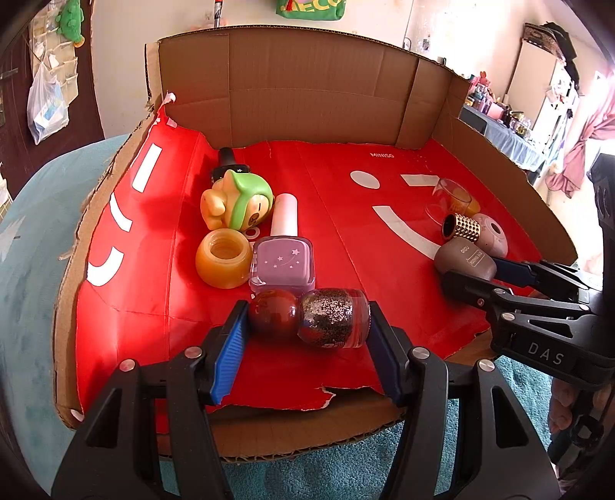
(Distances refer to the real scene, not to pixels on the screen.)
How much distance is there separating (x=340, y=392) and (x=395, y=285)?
0.081m

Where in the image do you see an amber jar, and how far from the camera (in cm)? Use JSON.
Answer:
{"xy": [223, 264], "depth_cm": 12.3}

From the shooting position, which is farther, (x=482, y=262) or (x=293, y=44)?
(x=293, y=44)

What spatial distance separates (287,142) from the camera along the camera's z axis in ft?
0.812

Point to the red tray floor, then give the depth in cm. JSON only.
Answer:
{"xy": [346, 230], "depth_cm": 17.2}

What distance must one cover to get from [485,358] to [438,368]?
54 mm

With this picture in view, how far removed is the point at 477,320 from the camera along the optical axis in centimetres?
13.2

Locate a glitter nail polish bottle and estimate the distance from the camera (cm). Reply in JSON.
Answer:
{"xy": [330, 317], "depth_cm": 9.9}

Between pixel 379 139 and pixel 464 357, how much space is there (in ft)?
0.884

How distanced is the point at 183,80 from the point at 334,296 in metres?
0.231

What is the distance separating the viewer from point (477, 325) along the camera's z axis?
129 mm

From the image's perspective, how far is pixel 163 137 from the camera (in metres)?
0.170

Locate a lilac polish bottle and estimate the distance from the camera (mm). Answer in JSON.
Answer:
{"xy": [282, 253], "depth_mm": 128}

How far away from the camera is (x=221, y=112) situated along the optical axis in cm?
20.5

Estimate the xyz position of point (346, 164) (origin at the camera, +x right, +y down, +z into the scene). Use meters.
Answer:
(0.044, -0.086, 0.240)

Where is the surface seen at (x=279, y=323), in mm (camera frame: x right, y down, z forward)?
(-11, 33, 98)

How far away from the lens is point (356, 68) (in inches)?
7.80

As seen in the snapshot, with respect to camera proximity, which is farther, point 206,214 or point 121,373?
point 206,214

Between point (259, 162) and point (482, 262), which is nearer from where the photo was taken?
point (482, 262)

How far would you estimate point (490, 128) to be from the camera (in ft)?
2.486

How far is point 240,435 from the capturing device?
0.067m
